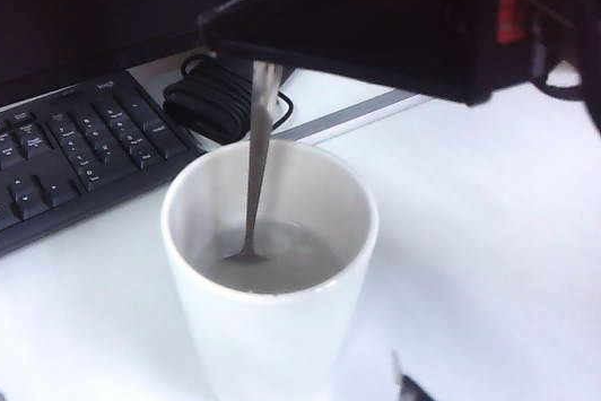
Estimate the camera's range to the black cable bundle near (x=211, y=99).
I'd say 40.6 centimeters.

